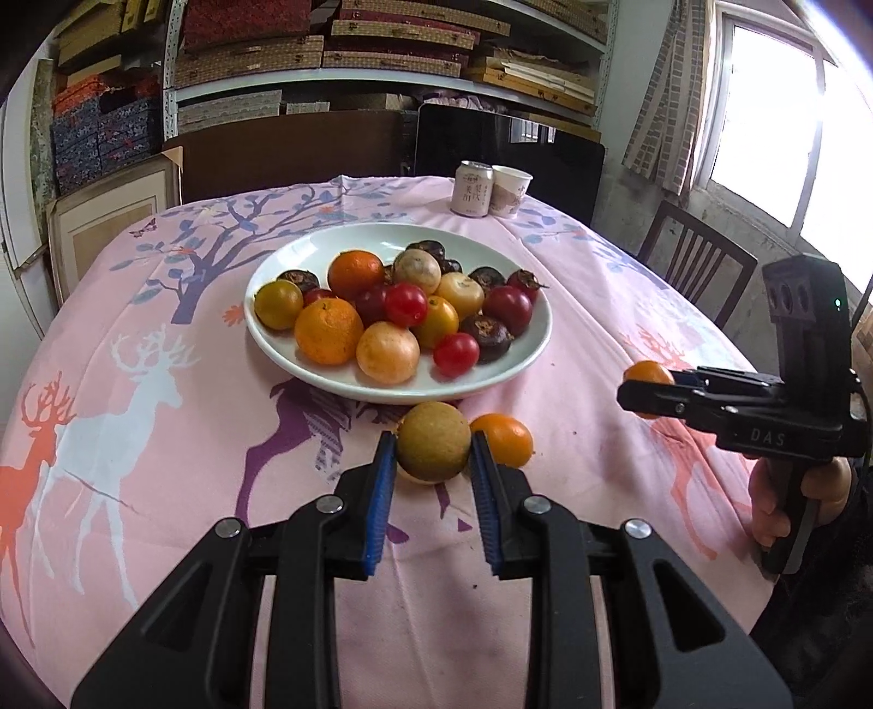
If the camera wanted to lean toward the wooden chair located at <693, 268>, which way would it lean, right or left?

right

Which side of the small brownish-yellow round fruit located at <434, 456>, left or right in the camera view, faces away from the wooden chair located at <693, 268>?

left

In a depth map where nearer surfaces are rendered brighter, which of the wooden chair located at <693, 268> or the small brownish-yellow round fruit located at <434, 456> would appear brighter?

the small brownish-yellow round fruit

